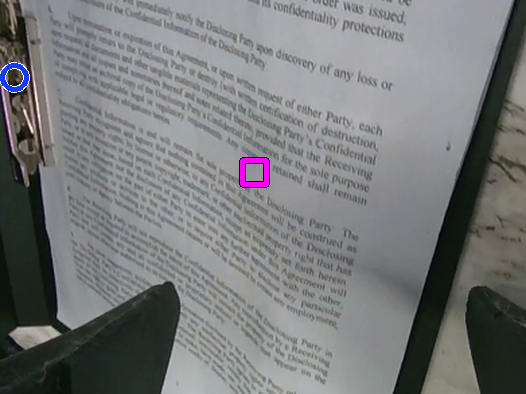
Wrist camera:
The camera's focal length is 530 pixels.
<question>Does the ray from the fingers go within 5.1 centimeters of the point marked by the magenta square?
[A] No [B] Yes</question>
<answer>B</answer>
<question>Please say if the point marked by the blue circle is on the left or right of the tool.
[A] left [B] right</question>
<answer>A</answer>
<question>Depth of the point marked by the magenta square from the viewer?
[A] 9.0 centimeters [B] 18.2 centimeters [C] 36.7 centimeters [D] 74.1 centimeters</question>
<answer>B</answer>
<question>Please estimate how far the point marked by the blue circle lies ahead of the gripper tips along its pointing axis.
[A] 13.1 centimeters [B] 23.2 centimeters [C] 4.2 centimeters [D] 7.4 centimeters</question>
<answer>A</answer>
